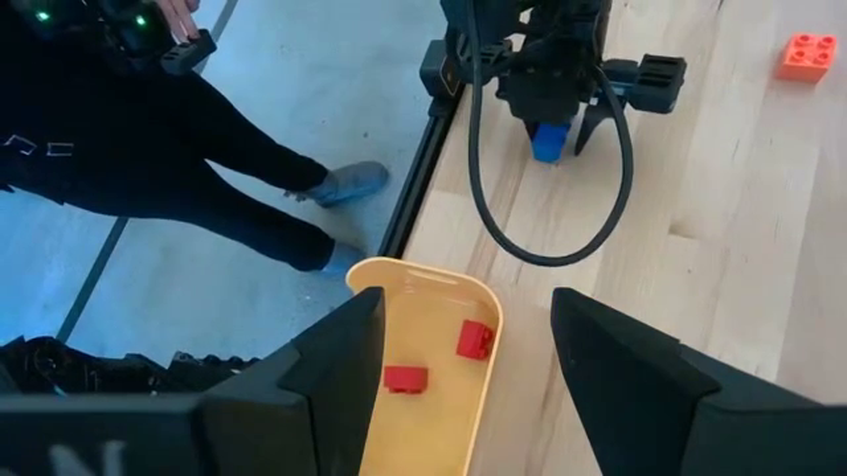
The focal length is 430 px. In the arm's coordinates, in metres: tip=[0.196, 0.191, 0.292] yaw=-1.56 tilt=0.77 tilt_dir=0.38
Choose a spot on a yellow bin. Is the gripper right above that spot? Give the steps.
Yellow bin: pixel (425, 425)
Spot straight below the gripper: (547, 367)
Offset right in the picture ≈ -0.113 m
Offset up in the picture ≈ -0.050 m
Picture right, in the arm's axes = (cos(yaw), sin(yaw)) = (cos(-1.56), sin(-1.56)) = (0.011, -1.000)
Picture up, in the arm's axes = (-sin(yaw), cos(yaw)) = (1.000, 0.011)
Move = offset right * picture right + offset up * picture up = -0.113 * (0.011, -1.000) + (-0.050) * (1.000, 0.011) = (-0.051, 0.112) m
Goal = tip + move = (0.196, 0.191) + (-0.051, 0.112) = (0.145, 0.303) m
Distance to move = sqrt((-0.051)^2 + 0.112^2) = 0.123 m
Lined up (within 0.02 m)? 0.123 >= 0.02, so no
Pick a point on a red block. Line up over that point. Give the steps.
Red block: pixel (478, 335)
Spot straight below the gripper: (547, 367)
Offset right in the picture ≈ -0.054 m
Offset up in the picture ≈ 0.027 m
Picture right, in the arm's axes = (cos(yaw), sin(yaw)) = (cos(-1.56), sin(-1.56)) = (0.011, -1.000)
Picture up, in the arm's axes = (-sin(yaw), cos(yaw)) = (1.000, 0.011)
Move = offset right * picture right + offset up * picture up = -0.054 * (0.011, -1.000) + 0.027 * (1.000, 0.011) = (0.026, 0.054) m
Goal = tip + move = (0.196, 0.191) + (0.026, 0.054) = (0.222, 0.245) m
Distance to move = sqrt(0.026^2 + 0.054^2) = 0.060 m
Lined up before moving (within 0.02 m)? 0.060 >= 0.02, so no
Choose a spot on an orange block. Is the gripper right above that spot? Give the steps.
Orange block: pixel (807, 61)
Spot straight below the gripper: (547, 367)
Offset right in the picture ≈ 0.242 m
Offset up in the picture ≈ 0.246 m
Picture right, in the arm's axes = (cos(yaw), sin(yaw)) = (cos(-1.56), sin(-1.56)) = (0.011, -1.000)
Picture up, in the arm's axes = (-sin(yaw), cos(yaw)) = (1.000, 0.011)
Move = offset right * picture right + offset up * picture up = 0.242 * (0.011, -1.000) + 0.246 * (1.000, 0.011) = (0.249, -0.239) m
Goal = tip + move = (0.196, 0.191) + (0.249, -0.239) = (0.445, -0.048) m
Distance to move = sqrt(0.249^2 + (-0.239)^2) = 0.345 m
Lined up (within 0.02 m)? 0.345 >= 0.02, so no
